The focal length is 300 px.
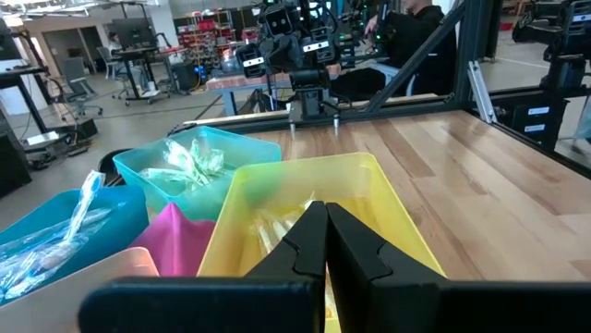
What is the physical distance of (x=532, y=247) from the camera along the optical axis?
306mm

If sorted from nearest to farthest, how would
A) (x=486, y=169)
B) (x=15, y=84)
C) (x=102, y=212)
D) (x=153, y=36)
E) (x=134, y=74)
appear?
(x=102, y=212)
(x=486, y=169)
(x=15, y=84)
(x=153, y=36)
(x=134, y=74)

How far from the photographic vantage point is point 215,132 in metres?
0.597

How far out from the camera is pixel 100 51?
4.557 m

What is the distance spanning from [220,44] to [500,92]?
463.8 cm

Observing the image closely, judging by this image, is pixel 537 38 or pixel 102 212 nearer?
pixel 102 212

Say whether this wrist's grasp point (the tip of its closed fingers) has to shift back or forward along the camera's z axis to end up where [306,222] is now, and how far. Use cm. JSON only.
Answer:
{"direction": "back", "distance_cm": 2.4}

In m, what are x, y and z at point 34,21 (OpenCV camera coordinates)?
(-3.719, -2.086, 4.197)

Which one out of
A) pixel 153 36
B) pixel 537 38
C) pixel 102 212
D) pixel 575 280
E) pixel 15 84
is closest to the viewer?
pixel 575 280

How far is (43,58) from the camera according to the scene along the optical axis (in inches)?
169.83

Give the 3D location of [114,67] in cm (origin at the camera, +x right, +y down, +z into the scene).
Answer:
(-298.6, -167.2, 485.1)

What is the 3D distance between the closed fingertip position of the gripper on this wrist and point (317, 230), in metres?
0.030

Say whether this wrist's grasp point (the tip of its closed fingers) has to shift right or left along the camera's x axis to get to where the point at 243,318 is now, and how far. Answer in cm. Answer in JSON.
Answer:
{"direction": "left", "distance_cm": 1.7}

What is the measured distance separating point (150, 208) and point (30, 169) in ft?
12.969

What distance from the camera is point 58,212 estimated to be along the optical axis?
0.410 m

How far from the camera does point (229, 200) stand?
0.353 meters

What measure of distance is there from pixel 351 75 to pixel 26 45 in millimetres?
4667

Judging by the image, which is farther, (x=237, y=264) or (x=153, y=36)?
(x=153, y=36)

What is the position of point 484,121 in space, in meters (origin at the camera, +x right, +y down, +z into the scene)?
(0.402, -0.103, 0.639)

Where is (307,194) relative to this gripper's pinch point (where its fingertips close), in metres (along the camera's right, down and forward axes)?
(0.003, 0.017, 0.313)

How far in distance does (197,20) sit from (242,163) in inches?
190.27

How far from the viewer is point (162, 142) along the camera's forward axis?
22.27 inches

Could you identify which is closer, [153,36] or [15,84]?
[15,84]

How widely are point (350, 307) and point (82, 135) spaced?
486.4 centimetres

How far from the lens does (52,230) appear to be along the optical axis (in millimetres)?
340

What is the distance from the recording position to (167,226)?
1.056ft

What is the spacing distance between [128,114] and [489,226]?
5.470 metres
